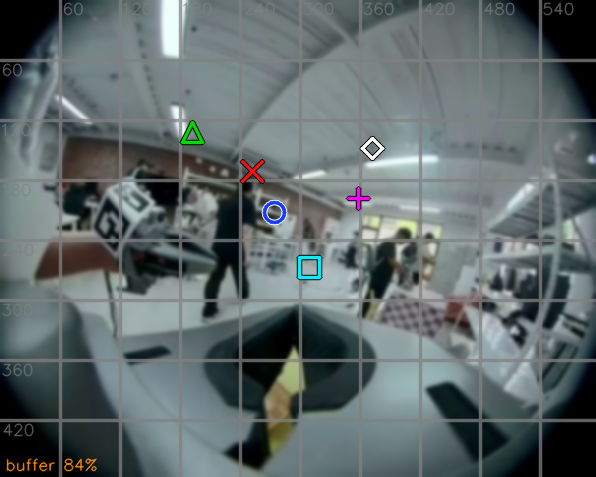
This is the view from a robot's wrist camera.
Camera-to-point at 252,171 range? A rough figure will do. It's about 13 feet away.
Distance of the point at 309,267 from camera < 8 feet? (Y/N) N
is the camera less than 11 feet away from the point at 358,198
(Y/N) N
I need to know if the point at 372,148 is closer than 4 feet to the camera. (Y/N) N
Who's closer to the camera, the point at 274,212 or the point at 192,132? It's the point at 192,132.
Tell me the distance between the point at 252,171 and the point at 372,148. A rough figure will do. 11 feet or so.
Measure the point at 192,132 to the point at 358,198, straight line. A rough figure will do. They're about 18 feet apart.
